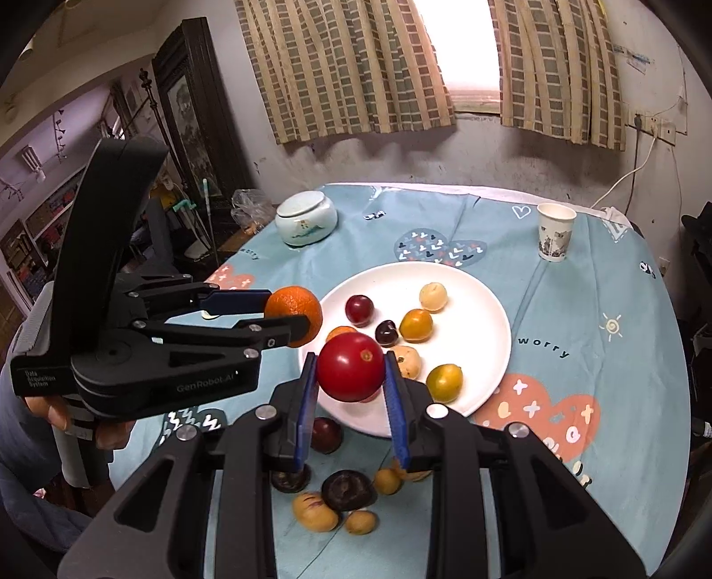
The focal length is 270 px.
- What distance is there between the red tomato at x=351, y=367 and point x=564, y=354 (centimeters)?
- Approximately 29.9 centimeters.
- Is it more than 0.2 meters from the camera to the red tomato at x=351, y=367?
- no
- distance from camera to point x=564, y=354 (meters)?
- Approximately 0.252 meters.
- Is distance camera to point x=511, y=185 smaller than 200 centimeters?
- yes
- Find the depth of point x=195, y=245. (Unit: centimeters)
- About 221.8 centimeters from the camera.
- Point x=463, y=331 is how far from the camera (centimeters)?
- 31.8 centimeters, roughly.
